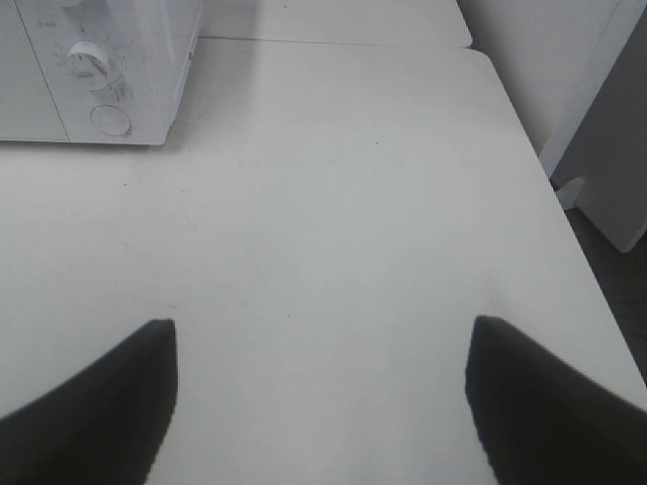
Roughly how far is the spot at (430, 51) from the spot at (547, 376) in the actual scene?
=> ~26.6 inches
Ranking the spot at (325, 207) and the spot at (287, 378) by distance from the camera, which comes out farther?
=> the spot at (325, 207)
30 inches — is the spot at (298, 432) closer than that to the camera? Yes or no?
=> yes
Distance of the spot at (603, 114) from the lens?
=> ~47.8 inches
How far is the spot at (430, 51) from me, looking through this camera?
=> ~27.6 inches
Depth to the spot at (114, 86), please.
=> ~18.2 inches
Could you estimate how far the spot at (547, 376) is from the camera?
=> ~3.5 inches
